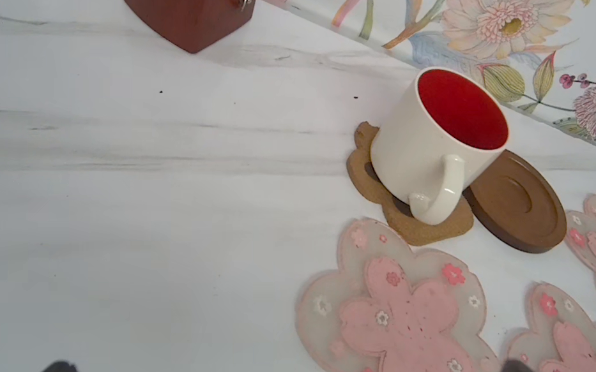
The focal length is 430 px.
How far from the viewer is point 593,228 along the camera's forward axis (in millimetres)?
447

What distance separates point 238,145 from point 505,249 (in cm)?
24.9

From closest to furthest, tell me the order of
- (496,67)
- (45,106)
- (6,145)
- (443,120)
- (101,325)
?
(101,325)
(6,145)
(45,106)
(443,120)
(496,67)

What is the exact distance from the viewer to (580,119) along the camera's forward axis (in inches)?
22.78

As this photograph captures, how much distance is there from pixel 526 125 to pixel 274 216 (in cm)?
36.2

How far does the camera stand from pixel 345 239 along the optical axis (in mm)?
333

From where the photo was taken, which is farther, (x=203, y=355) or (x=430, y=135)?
(x=430, y=135)

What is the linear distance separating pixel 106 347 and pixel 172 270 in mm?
54

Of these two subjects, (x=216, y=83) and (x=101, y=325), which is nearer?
(x=101, y=325)

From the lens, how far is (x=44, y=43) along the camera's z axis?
0.336 meters

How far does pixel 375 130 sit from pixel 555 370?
0.224 meters

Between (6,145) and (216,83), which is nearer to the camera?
(6,145)

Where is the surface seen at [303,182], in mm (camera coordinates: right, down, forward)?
(4, -4, 352)

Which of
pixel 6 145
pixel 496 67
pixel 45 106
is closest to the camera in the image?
pixel 6 145

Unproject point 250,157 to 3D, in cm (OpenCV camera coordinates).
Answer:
(-3.9, -2.3, 34.7)

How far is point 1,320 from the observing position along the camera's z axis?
0.751ft

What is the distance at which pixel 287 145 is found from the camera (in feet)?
1.206

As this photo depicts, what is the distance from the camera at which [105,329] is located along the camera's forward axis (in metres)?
0.244

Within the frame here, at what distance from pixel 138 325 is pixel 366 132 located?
9.79 inches

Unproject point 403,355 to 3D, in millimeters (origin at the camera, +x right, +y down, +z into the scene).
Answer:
(69, 104, 300)

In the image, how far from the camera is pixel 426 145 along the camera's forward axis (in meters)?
0.316

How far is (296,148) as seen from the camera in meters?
0.369

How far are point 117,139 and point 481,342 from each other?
299 millimetres
